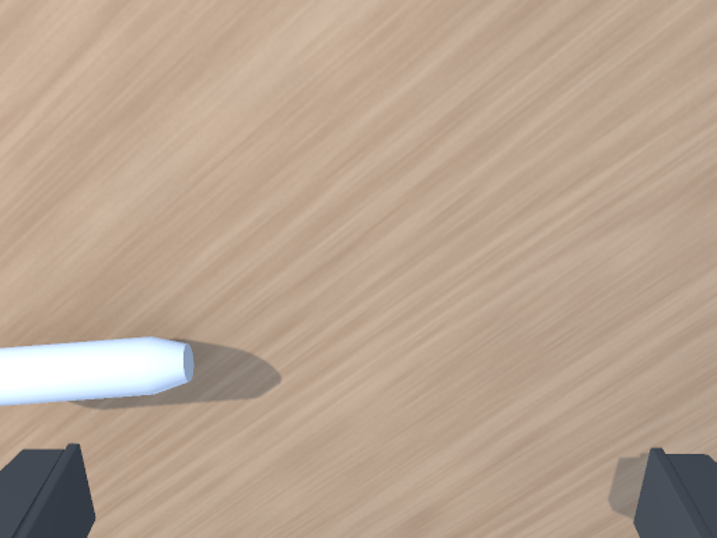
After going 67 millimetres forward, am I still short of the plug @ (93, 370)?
nope
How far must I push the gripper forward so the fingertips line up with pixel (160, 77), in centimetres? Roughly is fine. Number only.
5
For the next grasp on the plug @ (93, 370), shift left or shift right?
left
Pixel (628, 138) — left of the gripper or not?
nope
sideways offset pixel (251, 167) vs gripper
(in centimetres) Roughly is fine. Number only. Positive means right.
-2
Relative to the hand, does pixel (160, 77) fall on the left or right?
left
